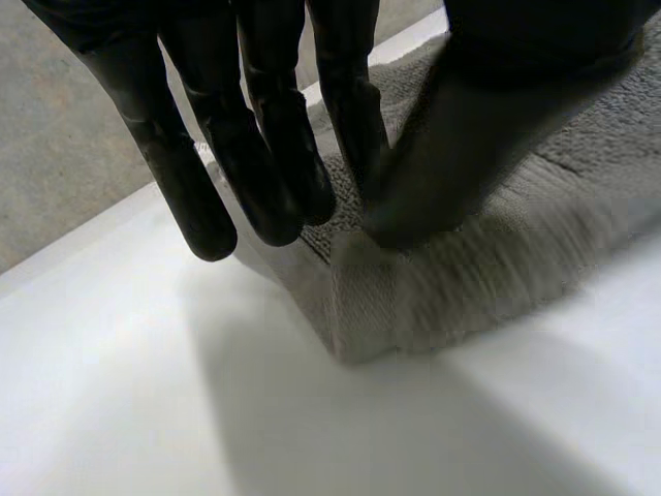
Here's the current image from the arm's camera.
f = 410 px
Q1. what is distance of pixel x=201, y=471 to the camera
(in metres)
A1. Approximately 0.183 m

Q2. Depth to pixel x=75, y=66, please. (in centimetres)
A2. Approximately 49.3 cm

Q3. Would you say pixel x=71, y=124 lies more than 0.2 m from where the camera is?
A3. Yes

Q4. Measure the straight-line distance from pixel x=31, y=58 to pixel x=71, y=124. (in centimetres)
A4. Approximately 7.9 cm

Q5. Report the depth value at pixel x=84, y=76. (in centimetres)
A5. Approximately 50.0 cm

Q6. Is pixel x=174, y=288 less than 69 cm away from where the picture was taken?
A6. Yes

